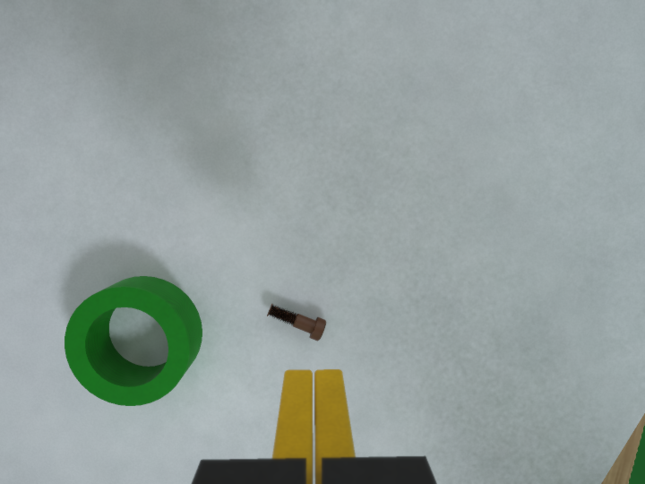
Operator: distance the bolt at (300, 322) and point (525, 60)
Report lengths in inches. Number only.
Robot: 5.4
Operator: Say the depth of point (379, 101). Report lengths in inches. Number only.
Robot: 6.8
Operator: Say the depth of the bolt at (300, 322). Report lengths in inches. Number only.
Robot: 7.0
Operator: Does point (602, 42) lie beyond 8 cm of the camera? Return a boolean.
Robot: true
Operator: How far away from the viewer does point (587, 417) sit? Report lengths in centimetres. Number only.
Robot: 19.2
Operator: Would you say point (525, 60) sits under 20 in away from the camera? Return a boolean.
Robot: true
